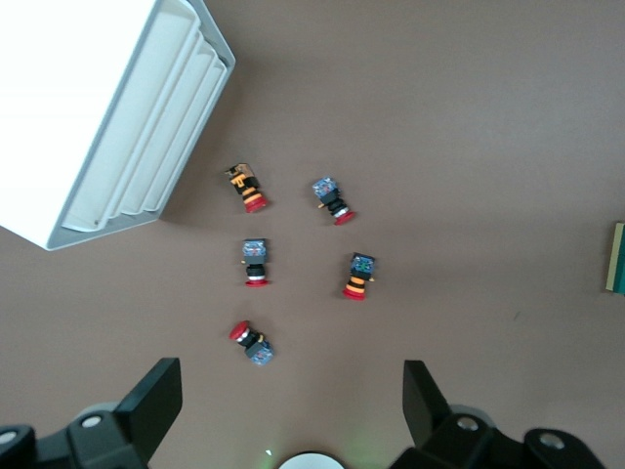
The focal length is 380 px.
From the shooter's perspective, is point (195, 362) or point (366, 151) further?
point (195, 362)

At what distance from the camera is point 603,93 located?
623 mm

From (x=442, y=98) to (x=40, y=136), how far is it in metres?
0.550

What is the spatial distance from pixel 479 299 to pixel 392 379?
21.4cm

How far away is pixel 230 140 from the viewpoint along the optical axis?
61.3cm

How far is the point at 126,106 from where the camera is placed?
0.359 m

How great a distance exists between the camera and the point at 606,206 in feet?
2.143

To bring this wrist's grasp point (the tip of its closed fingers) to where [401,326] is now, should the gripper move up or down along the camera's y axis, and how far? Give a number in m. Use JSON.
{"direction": "down", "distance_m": 0.095}

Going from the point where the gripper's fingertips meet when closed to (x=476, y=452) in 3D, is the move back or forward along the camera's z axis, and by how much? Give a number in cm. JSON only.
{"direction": "back", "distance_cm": 7.1}

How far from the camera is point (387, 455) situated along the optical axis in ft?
2.338

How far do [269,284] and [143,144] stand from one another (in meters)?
0.314

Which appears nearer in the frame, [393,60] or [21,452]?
[21,452]

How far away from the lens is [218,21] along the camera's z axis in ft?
1.917

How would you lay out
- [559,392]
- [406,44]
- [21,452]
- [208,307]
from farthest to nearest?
[559,392] → [208,307] → [406,44] → [21,452]

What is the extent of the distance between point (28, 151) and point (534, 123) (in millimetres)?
696

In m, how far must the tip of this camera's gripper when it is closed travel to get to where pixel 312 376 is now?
0.551

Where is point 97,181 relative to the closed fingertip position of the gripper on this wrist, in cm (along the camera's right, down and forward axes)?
(-20.9, -12.0, 21.2)

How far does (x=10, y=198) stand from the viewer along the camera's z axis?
340 mm

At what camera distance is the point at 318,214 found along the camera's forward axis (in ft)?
2.089

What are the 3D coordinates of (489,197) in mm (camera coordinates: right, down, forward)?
(297, -70, 643)

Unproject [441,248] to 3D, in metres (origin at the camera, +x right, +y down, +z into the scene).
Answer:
(0.219, 0.017, 0.654)

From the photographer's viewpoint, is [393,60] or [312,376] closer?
[393,60]

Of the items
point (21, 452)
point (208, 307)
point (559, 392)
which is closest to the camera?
point (21, 452)

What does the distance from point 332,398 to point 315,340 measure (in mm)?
116

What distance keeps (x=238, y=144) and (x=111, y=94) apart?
11.49 inches

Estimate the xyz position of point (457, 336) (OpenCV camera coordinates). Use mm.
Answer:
(256, 177, 680)

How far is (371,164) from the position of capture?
627 mm
